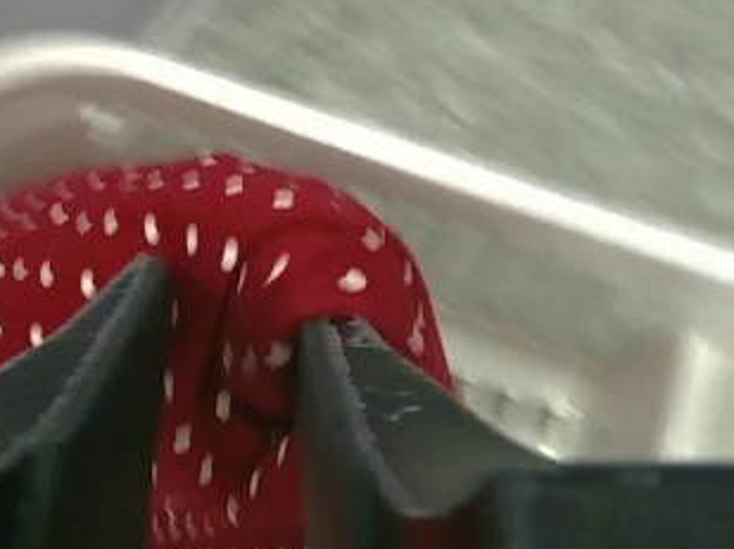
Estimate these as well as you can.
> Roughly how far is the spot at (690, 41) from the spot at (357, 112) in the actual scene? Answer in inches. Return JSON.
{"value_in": 7.5}
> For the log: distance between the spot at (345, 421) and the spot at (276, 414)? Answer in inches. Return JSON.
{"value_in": 2.0}
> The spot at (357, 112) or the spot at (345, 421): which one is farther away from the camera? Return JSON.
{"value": "spot at (357, 112)"}
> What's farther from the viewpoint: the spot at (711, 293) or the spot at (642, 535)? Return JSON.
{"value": "spot at (711, 293)"}
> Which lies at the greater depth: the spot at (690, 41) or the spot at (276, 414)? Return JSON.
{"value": "spot at (690, 41)"}
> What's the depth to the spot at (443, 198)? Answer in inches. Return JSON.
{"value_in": 13.1}
